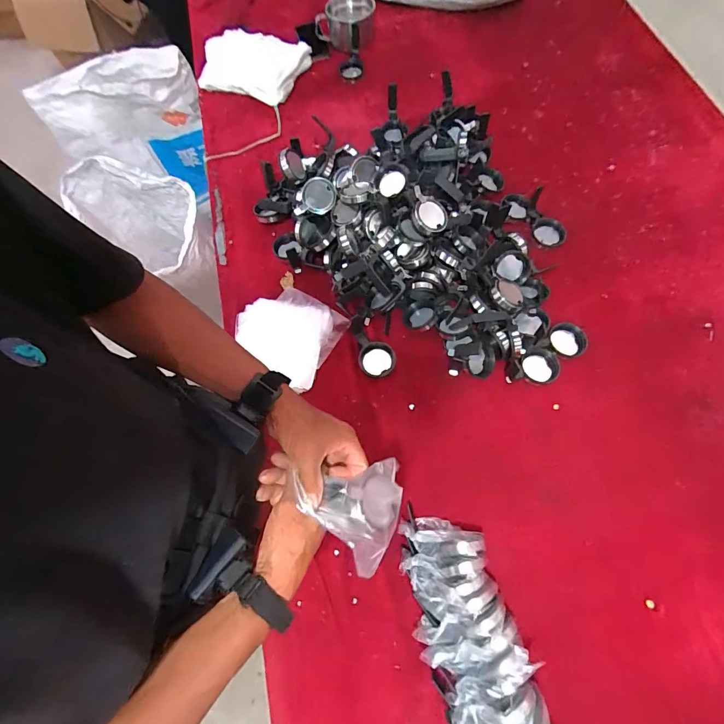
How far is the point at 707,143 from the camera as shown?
100.8 centimetres

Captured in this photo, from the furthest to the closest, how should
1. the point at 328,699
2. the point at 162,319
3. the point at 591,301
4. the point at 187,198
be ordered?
the point at 187,198, the point at 591,301, the point at 328,699, the point at 162,319

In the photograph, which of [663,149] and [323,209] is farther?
[663,149]

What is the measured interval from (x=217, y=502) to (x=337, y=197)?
66.3cm

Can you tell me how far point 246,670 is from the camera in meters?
1.27

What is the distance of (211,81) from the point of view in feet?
3.94

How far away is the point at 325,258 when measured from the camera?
849 millimetres

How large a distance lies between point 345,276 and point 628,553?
0.69m

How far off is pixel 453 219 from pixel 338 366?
1.280ft

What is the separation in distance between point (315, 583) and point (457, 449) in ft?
1.10

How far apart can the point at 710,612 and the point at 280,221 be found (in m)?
1.05

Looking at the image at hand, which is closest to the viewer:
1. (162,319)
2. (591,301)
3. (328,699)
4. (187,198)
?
(162,319)

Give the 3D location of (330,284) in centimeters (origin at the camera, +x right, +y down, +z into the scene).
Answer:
(-6.8, -16.8, 87.0)

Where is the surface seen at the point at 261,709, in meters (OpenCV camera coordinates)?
(-0.305, 1.058, 1.218)

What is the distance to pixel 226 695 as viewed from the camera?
48.99 inches

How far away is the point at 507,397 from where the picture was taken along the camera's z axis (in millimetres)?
762

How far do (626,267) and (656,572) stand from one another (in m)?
0.60

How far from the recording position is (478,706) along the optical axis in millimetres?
551

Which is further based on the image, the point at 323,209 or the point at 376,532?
the point at 323,209

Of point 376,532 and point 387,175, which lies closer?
point 376,532

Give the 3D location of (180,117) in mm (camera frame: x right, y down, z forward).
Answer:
(-621, -836, 1370)

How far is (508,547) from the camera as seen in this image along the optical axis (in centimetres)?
67.7

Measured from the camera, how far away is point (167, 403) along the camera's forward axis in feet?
1.42
